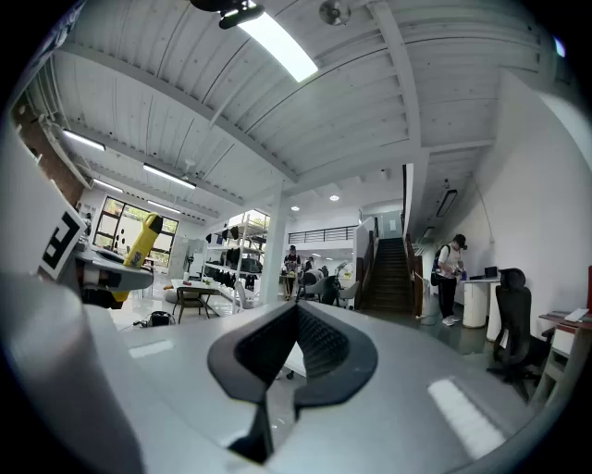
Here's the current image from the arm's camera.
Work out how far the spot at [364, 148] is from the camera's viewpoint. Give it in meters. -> 1.735 meters
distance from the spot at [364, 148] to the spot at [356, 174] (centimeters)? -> 40.3 centimeters
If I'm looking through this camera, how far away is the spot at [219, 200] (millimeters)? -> 3776 millimeters
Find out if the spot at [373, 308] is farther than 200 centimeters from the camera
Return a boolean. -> True
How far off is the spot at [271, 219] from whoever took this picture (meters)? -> 2.597 meters
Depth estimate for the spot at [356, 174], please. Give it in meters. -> 1.961 meters
